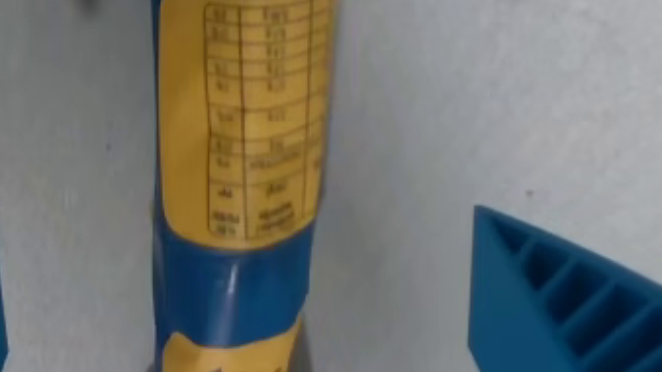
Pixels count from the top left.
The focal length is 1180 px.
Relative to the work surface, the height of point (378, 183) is 0 inches.
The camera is 9 inches above the work surface.
